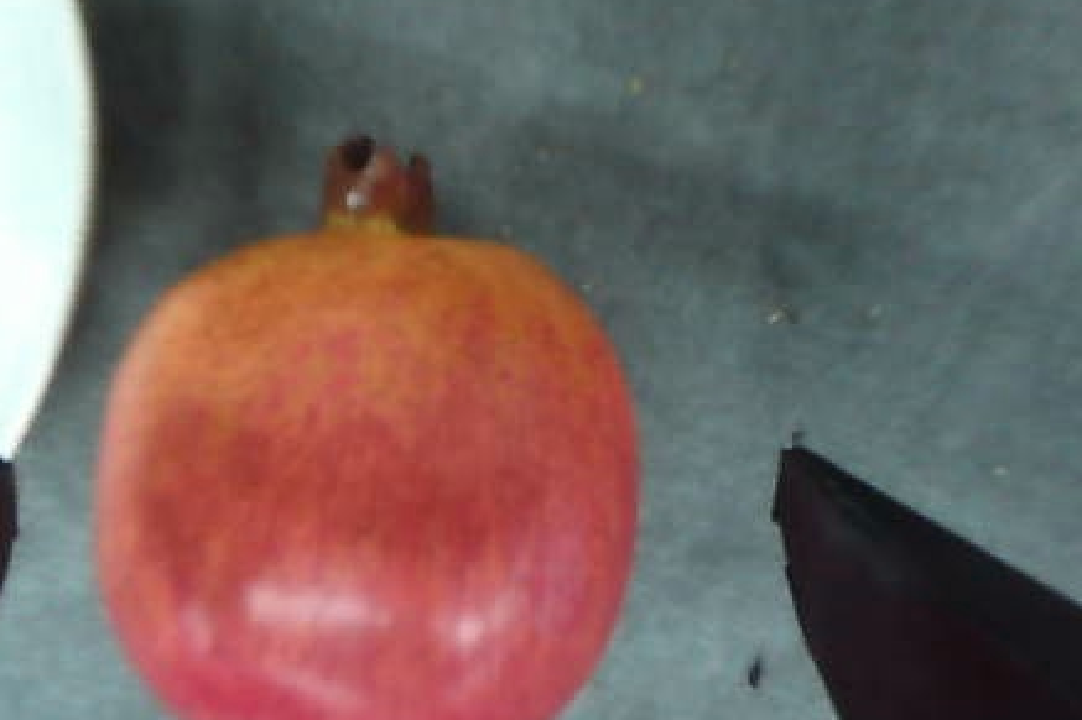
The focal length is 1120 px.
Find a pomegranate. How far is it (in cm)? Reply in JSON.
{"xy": [367, 473], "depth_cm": 12.8}
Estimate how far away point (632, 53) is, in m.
0.188
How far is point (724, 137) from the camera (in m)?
0.187
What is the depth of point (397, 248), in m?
0.145
